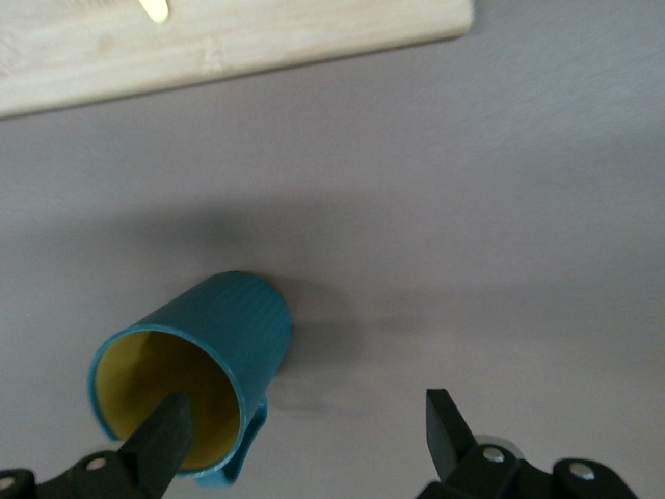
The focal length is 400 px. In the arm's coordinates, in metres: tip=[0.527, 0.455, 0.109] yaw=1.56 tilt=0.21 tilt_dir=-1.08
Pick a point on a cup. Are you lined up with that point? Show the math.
Cup: pixel (213, 345)
Where the gripper would land: (347, 307)
Error right in the image ~ -0.043 m
Error up in the image ~ 0.017 m, ignoring height (the point only appears below the landing spot because of the viewpoint)
Image right, in the arm's axes = (cos(yaw), sin(yaw)) = (cos(1.56), sin(1.56)) = (0.011, 1.000)
Image up, in the arm's axes = (-sin(yaw), cos(yaw)) = (-1.000, 0.011)
Move = error right * image right + error up * image up = -0.043 * (0.011, 1.000) + 0.017 * (-1.000, 0.011) = (-0.017, -0.043) m
Target = tip + move = (0.527, 0.455) + (-0.017, -0.043) = (0.510, 0.412) m
Length of the move = sqrt((-0.017)**2 + (-0.043)**2) = 0.046 m
Lined up (within 0.02 m)? 0.046 >= 0.02, so no
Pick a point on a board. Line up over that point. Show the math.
Board: pixel (70, 52)
Where the gripper would land: (347, 307)
Error right in the image ~ -0.157 m
Error up in the image ~ 0.158 m
Image right, in the arm's axes = (cos(yaw), sin(yaw)) = (cos(1.56), sin(1.56)) = (0.011, 1.000)
Image up, in the arm's axes = (-sin(yaw), cos(yaw)) = (-1.000, 0.011)
Move = error right * image right + error up * image up = -0.157 * (0.011, 1.000) + 0.158 * (-1.000, 0.011) = (-0.160, -0.155) m
Target = tip + move = (0.527, 0.455) + (-0.160, -0.155) = (0.367, 0.300) m
Length of the move = sqrt((-0.160)**2 + (-0.155)**2) = 0.223 m
Lined up before the move (within 0.02 m)? 0.223 >= 0.02, so no
